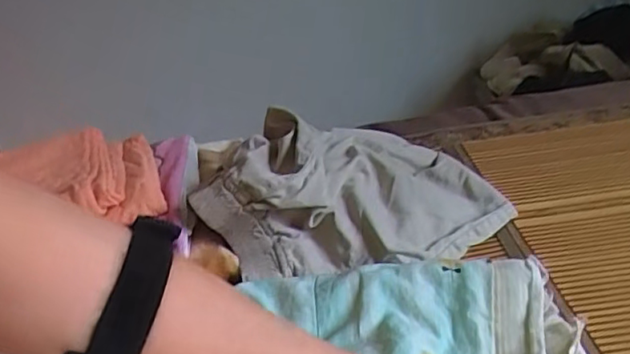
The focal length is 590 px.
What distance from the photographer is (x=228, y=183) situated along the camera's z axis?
0.586 m

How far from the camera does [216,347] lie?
0.864 feet

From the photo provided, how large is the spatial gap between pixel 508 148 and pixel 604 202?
0.525ft

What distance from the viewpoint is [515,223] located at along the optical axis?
2.094ft

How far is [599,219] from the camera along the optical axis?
64.5cm

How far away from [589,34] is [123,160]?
1.093m

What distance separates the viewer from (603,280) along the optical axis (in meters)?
0.640

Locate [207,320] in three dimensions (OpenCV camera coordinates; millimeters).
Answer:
(-48, 64, 264)

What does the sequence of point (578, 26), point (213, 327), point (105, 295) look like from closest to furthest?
point (105, 295) < point (213, 327) < point (578, 26)

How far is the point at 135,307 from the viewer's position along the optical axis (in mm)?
245

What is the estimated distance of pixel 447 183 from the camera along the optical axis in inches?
27.10

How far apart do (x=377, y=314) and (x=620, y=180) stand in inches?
15.37

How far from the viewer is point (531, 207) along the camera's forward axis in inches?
25.67

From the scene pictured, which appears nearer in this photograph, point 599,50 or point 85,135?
point 85,135

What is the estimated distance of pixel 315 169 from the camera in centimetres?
59.5

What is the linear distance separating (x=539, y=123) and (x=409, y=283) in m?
0.437

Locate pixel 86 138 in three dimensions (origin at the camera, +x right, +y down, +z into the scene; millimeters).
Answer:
(-272, -46, 704)

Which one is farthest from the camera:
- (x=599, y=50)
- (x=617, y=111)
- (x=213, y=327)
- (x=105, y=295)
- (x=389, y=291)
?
(x=599, y=50)

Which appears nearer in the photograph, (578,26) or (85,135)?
(85,135)

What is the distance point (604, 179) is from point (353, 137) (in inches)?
11.87

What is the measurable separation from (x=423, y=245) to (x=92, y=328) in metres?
0.401

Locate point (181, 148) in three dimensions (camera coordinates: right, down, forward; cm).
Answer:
(-16.4, -3.5, 72.4)

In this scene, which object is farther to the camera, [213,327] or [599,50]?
[599,50]
